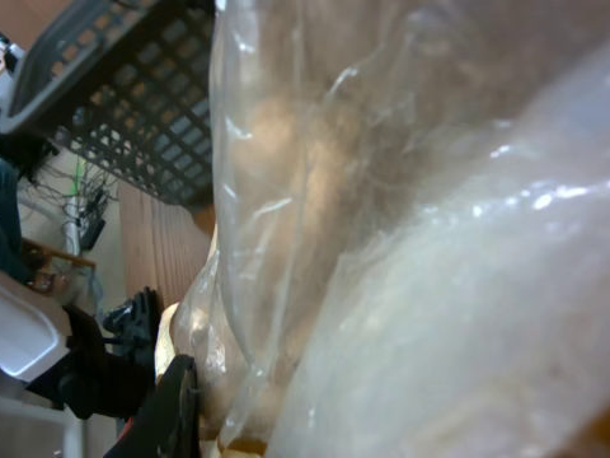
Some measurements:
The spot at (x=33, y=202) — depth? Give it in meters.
3.066 m
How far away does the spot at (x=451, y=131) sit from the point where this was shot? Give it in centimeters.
15.7 cm
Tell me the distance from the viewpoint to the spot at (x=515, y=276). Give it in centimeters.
12.4 cm
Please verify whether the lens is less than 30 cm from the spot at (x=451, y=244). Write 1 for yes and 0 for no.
1
